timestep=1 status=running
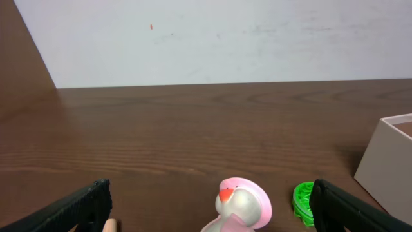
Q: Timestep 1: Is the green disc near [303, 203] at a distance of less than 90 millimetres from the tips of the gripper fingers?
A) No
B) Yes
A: A) No
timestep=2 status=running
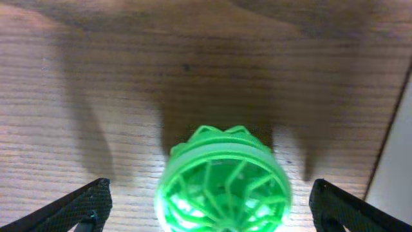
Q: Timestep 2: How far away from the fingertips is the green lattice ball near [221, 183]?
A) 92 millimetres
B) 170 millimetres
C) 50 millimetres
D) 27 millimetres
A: D) 27 millimetres
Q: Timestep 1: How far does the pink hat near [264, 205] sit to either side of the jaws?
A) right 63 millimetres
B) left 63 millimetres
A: A) right 63 millimetres
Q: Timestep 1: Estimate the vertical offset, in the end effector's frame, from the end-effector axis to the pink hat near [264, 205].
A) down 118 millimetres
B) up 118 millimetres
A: A) down 118 millimetres
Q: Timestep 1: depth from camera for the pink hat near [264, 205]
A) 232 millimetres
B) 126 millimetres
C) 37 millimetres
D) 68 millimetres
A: A) 232 millimetres
